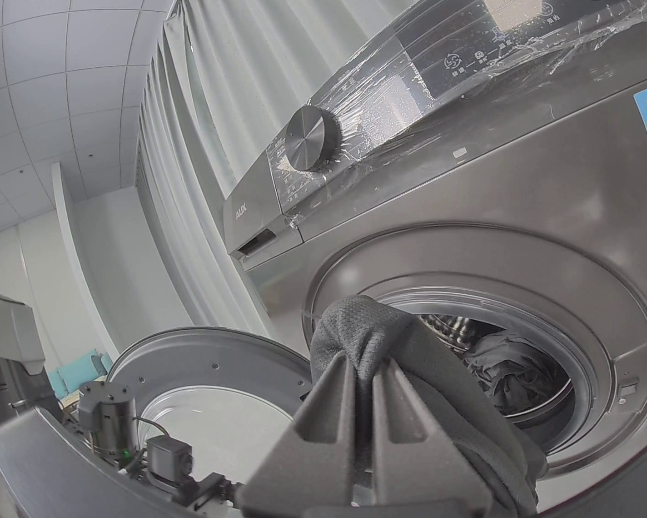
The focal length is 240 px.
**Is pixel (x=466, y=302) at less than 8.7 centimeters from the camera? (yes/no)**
no

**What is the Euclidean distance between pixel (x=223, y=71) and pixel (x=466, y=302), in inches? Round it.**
I'd say 61 inches.

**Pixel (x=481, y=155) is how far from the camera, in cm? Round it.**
Somewhere near 12 centimeters.

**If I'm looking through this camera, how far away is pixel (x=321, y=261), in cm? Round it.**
About 28 centimeters.

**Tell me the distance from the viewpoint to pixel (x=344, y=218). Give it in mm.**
Around 224 millimeters.

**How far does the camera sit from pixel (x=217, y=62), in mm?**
Close to 1046 millimeters.

